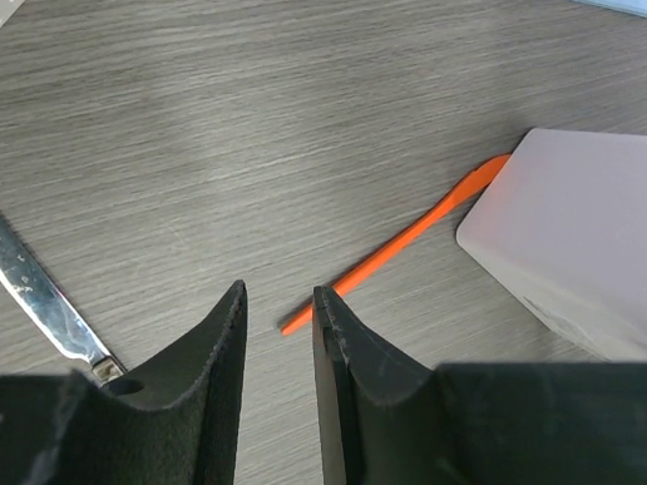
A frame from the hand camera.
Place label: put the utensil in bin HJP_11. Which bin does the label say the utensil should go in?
Bin HJP_11
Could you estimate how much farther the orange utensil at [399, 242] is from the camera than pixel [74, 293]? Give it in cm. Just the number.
6.6
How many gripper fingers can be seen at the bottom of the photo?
There are two gripper fingers.
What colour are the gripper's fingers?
The gripper's fingers are black.
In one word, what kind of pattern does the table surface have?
Woodgrain
